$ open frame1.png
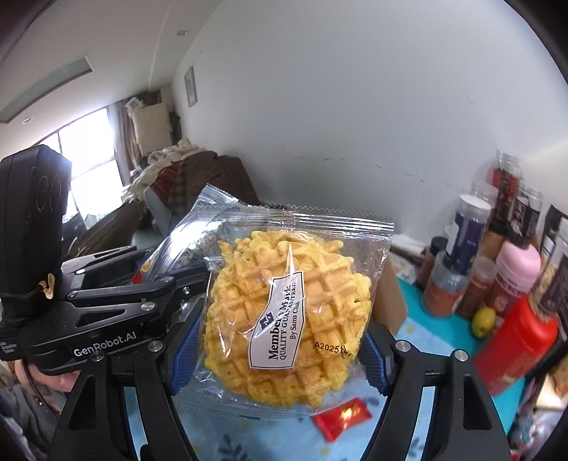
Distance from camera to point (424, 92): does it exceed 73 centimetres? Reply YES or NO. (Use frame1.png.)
NO
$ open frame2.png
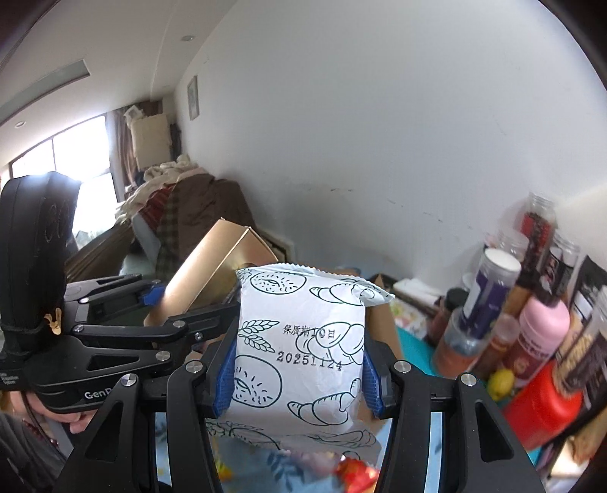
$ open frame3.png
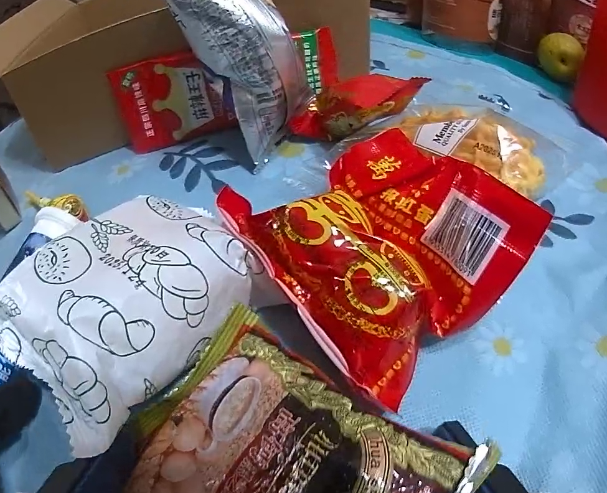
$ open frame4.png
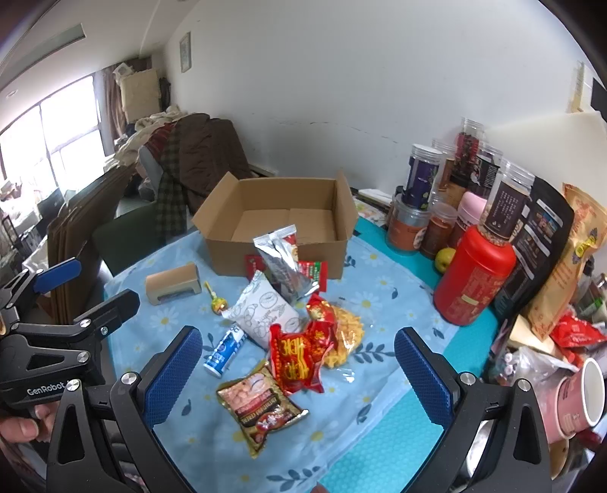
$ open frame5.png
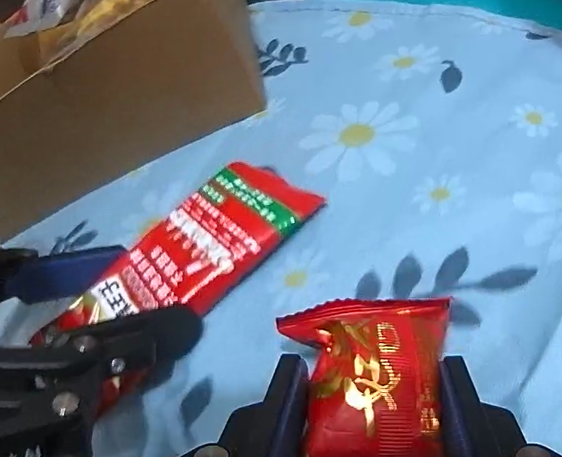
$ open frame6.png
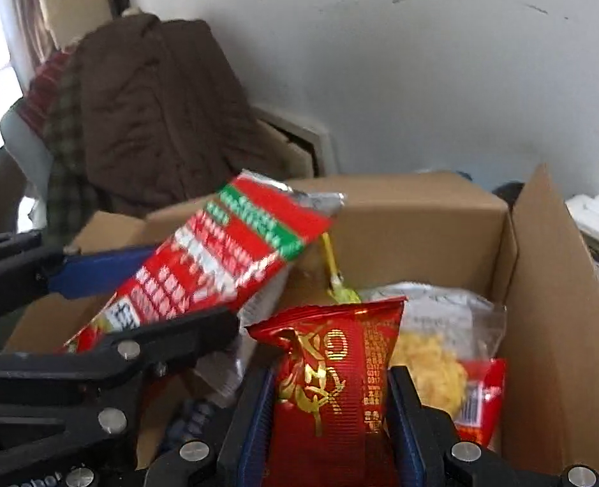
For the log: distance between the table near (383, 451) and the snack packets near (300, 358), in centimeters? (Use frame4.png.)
15.9 centimetres
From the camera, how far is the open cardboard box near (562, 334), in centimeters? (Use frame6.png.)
12.0 centimetres
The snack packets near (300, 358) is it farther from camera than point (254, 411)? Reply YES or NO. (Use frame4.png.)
YES
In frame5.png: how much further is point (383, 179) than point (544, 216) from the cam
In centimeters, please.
3.9 centimetres
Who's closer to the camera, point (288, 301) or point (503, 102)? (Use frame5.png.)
point (288, 301)
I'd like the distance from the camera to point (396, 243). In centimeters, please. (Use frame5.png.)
16.3 centimetres
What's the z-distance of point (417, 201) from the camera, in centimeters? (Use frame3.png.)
13.4 centimetres
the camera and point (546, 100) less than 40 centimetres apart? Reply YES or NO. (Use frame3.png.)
YES
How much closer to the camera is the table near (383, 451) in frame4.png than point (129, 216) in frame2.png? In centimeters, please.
126.6 centimetres
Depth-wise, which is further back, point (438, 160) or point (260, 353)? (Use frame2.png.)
point (438, 160)
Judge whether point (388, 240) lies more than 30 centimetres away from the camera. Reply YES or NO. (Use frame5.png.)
NO
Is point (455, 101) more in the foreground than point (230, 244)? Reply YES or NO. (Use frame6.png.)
NO
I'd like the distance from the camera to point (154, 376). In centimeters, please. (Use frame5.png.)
16.6 centimetres
